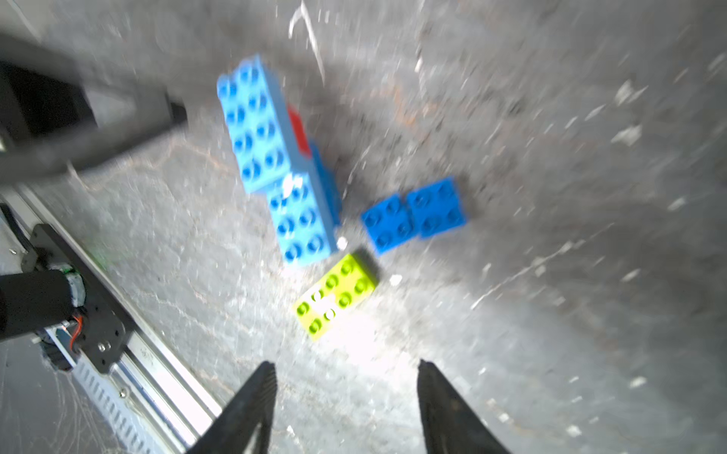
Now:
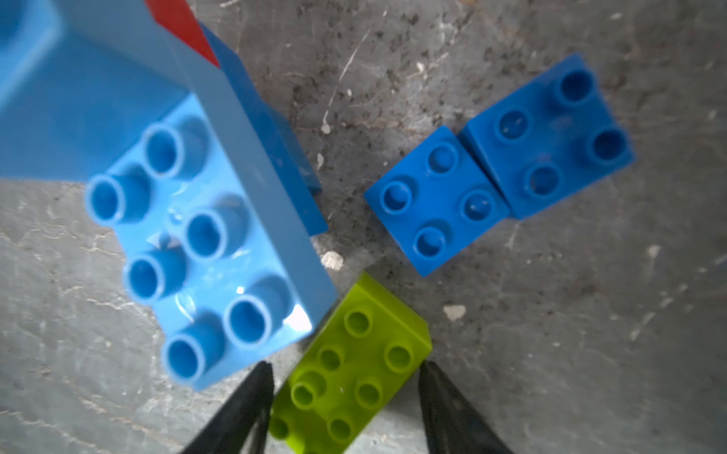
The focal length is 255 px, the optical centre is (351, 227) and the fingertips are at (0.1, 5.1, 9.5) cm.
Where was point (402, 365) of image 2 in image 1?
[363, 291]
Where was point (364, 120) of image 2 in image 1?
[368, 179]
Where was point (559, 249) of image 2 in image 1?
[447, 258]
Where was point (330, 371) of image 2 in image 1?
[328, 289]
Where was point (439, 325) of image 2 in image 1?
[387, 284]
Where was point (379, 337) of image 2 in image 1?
[355, 278]
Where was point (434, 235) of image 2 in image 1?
[384, 237]
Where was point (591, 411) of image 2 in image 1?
[451, 339]
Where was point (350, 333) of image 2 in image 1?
[343, 273]
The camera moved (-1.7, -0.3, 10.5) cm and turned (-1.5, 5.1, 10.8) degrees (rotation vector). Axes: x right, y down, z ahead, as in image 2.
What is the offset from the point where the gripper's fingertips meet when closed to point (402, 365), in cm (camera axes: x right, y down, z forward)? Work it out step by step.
Same point in image 1: (363, 291)
Lens distortion: small
Without the rotation = (363, 291) rotated by (1.5, -5.1, -10.8) degrees = (351, 283)
Disparity in y = 283 - 365 = -82 px
Pixels from centre = 283 - 227 = 56 px
Depth = (focal length * move down - pixels from centre * move ahead) / disparity = (255 * (-0.3) - 56 * 10.5) / (-82) = (-76.5 - 588) / (-82) = -664.5 / (-82) = 8.1 cm
Right of the camera ~ 1.6 cm
Down from the camera ~ 4.1 cm
Offset = (right, down, depth) - fingertips = (1.6, 4.1, 8.1) - (0.1, 5.1, 9.5) = (1.5, -1.0, -1.4) cm
Is that point where the fingertips would close? maybe
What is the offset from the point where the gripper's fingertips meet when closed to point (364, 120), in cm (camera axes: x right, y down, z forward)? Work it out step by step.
Same point in image 1: (368, 179)
Lens distortion: small
Without the rotation = (368, 179) rotated by (1.5, -5.1, -10.8) degrees = (335, 172)
Disparity in y = 172 - 120 = 52 px
Pixels from centre = 172 - 227 = -55 px
Depth = (focal length * move down - pixels from centre * move ahead) / disparity = (255 * (-0.3) - (-55) * 10.5) / 52 = (-76.5 - (-577.5)) / 52 = 501 / 52 = 9.6 cm
Right of the camera ~ 0.5 cm
Down from the camera ~ -3.8 cm
Offset = (right, down, depth) - fingertips = (0.5, -3.8, 9.6) - (0.1, 5.1, 9.5) = (0.4, -8.9, 0.1) cm
Is that point where the fingertips would close? no
